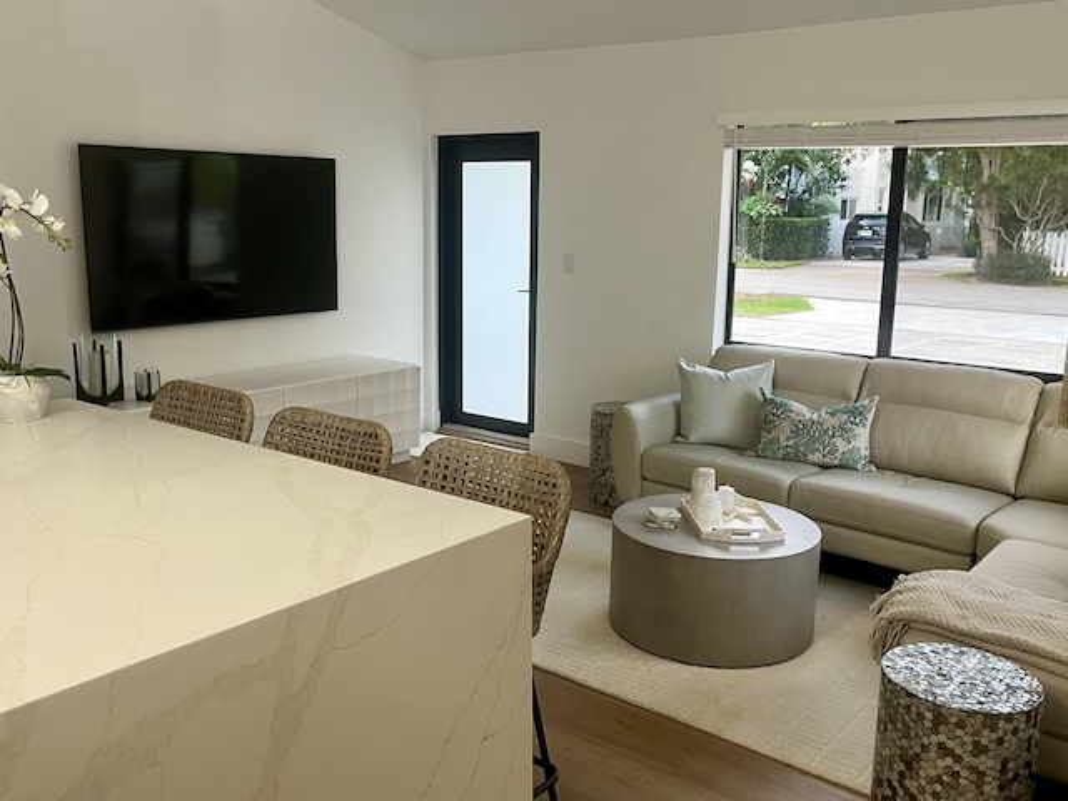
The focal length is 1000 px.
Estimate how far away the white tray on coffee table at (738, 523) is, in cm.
362.7
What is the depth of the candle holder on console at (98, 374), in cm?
484.4
